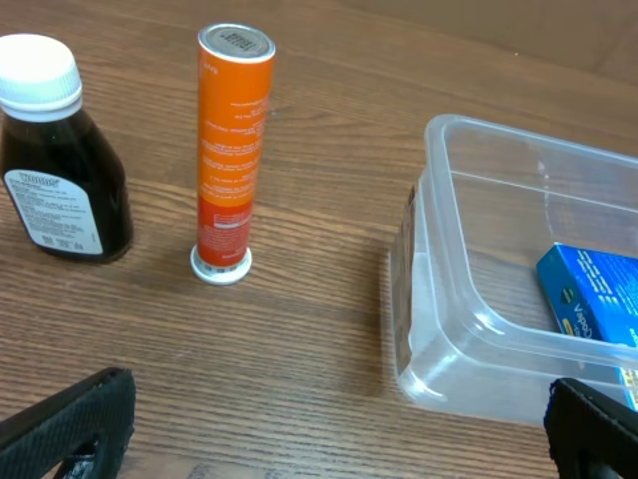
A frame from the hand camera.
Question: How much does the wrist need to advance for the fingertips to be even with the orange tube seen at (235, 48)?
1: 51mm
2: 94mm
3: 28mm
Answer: 2: 94mm

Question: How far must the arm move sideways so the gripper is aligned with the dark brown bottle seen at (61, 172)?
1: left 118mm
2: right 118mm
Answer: 1: left 118mm

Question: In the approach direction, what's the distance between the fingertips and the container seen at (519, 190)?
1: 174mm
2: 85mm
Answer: 1: 174mm

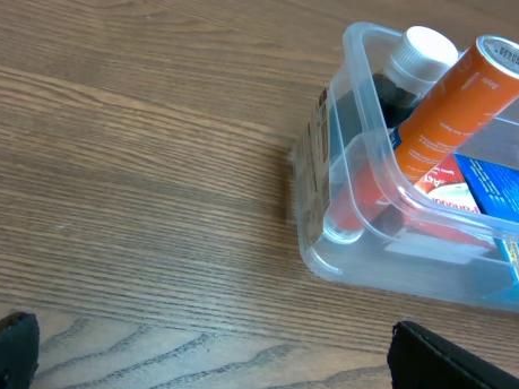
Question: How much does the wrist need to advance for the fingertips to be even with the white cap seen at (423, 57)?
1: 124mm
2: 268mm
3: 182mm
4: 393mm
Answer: 1: 124mm

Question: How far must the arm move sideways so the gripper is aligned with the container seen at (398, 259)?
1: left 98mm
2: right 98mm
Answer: 2: right 98mm

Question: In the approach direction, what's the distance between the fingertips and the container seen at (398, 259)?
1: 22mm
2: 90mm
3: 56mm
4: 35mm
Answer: 2: 90mm

